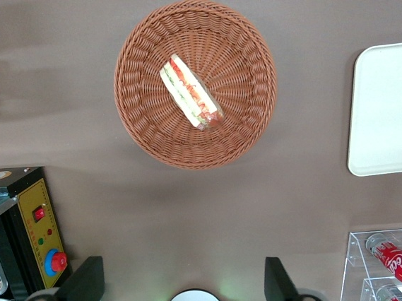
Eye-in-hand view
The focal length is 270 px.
fingertip distance (the round reddish-brown wicker basket at (x=148, y=135)) - 41.1 centimeters.
